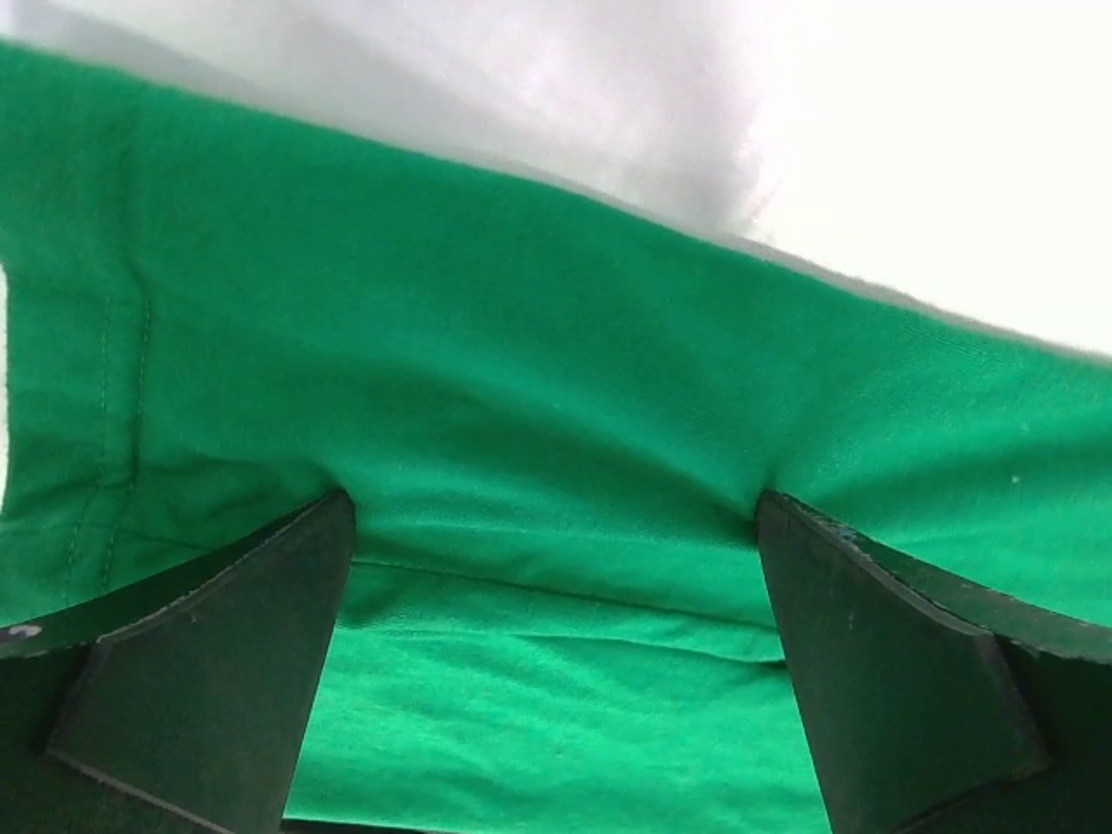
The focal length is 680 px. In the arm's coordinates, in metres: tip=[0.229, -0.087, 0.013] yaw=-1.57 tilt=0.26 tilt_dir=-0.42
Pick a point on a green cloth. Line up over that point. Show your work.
Green cloth: at (268, 311)
Where the gripper would land: (540, 510)
Gap right in the picture ≈ -0.047 m
Gap up in the picture ≈ 0.049 m
Picture right, in the arm's axes = (cos(yaw), sin(yaw)) = (cos(-1.57), sin(-1.57)) = (0.001, -1.000)
Picture up, in the arm's axes = (-sin(yaw), cos(yaw)) = (1.000, 0.001)
Move = gap right × picture right + gap up × picture up = -0.047 × (0.001, -1.000) + 0.049 × (1.000, 0.001) = (0.049, 0.047) m
Goal = tip + move = (0.229, -0.087) + (0.049, 0.047) = (0.278, -0.040) m
Distance to move = √(0.049² + 0.047²) = 0.068 m
Lined up already (within 0.02 m)? 0.068 ≥ 0.02, so no
